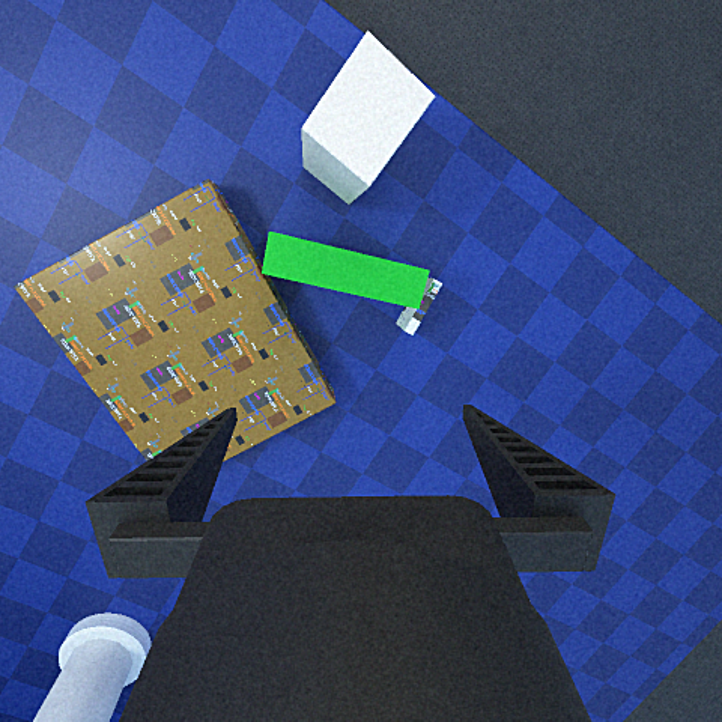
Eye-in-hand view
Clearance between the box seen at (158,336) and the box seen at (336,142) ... 7.2 centimeters
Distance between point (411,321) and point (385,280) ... 6.5 centimeters
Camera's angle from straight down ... 17 deg
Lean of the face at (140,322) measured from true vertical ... 90 deg
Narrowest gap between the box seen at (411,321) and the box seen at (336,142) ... 9.4 centimeters
